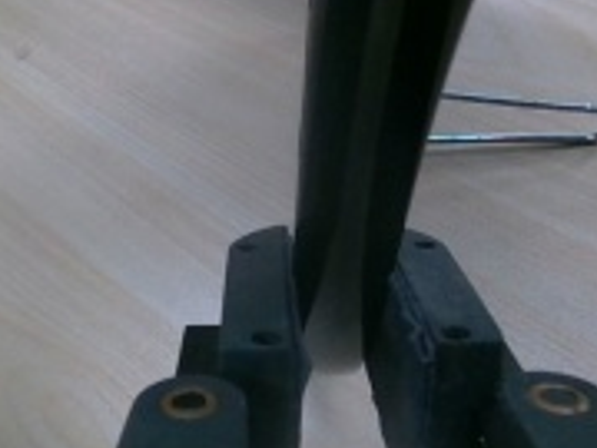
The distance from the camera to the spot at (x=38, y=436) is 17 cm.
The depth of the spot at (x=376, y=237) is 8 cm.
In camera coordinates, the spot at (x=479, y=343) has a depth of 8 cm.
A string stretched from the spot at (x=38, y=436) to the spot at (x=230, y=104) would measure 11 cm.
